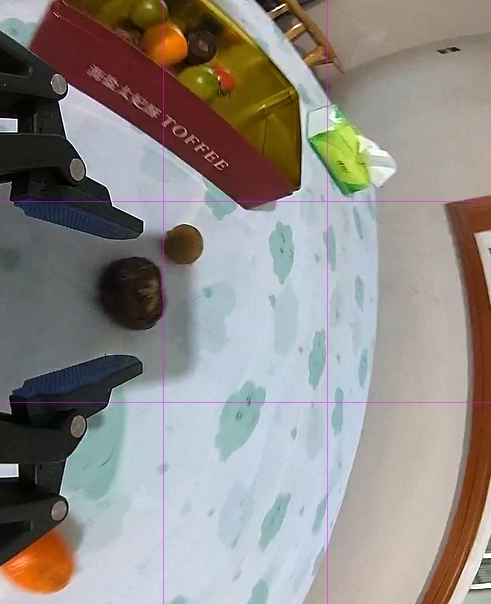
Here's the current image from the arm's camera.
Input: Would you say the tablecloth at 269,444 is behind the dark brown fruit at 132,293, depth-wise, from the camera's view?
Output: yes
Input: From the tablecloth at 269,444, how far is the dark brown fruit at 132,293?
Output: 19.1 centimeters
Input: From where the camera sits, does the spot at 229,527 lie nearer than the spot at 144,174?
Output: no
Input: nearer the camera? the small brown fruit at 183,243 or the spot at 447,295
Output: the small brown fruit at 183,243
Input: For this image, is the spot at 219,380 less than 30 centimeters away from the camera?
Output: yes
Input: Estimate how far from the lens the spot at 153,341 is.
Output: 17.0 centimeters
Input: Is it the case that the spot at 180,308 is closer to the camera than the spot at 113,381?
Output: no
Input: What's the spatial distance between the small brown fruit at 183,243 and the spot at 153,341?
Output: 6.1 centimeters
